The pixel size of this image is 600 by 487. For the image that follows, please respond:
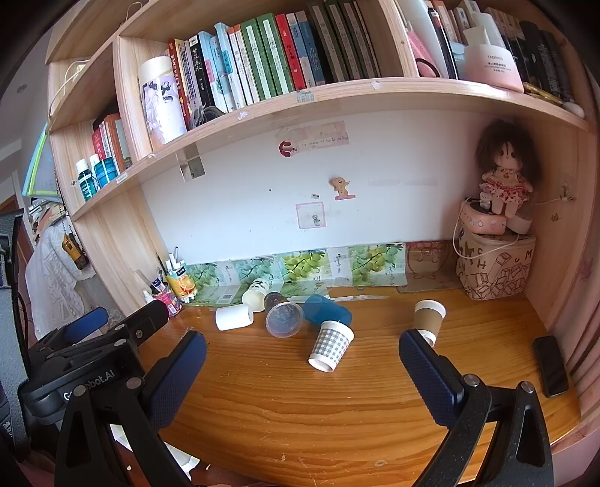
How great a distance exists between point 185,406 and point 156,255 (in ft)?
1.733

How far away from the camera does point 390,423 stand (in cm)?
29.4

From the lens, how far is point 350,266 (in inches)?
25.29

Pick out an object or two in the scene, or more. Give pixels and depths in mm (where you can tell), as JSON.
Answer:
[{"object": "black phone", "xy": [551, 365]}, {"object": "checked cup", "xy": [330, 345], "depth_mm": 407}, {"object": "brown cup", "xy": [428, 321], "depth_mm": 391}]

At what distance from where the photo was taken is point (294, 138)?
1.584 ft

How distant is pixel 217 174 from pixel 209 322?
0.424 m

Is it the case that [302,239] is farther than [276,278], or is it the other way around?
[276,278]

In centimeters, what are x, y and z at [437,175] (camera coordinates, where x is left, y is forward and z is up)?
(-31.9, 45.7, 21.3)

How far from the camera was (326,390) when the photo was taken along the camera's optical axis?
0.383 metres

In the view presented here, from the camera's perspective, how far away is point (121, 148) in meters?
0.416

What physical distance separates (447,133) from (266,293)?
613 mm

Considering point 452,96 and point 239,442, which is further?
point 239,442

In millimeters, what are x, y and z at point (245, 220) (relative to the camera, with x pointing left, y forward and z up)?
(163, 629, 123)

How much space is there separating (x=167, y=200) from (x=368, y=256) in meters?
0.642

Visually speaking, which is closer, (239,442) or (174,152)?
(174,152)

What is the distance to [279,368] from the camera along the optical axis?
1.476 feet

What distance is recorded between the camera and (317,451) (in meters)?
0.282

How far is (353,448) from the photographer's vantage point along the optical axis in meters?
0.273
